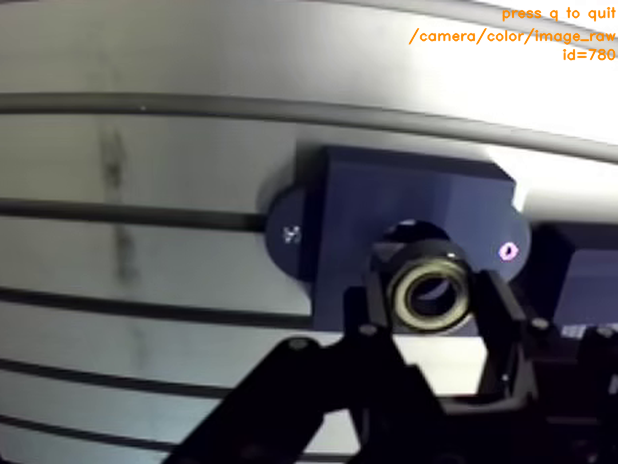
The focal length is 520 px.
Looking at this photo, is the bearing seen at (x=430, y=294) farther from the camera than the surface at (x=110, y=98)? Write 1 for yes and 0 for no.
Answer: 0
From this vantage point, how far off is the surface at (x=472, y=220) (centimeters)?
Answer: Around 19.8 centimeters.
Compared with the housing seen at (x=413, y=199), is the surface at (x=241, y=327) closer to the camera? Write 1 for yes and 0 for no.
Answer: 0
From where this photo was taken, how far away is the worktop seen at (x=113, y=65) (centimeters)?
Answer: Around 19.2 centimeters.
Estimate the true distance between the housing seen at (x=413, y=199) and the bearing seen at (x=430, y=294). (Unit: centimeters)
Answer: Around 3.8 centimeters.
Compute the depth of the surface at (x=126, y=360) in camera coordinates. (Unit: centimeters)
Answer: Around 25.4 centimeters.
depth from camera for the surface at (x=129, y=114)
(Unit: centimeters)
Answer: Around 20.2 centimeters.
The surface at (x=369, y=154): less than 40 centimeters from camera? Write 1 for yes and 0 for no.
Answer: 1
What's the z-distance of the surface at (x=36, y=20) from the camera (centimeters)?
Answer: Around 18.2 centimeters.
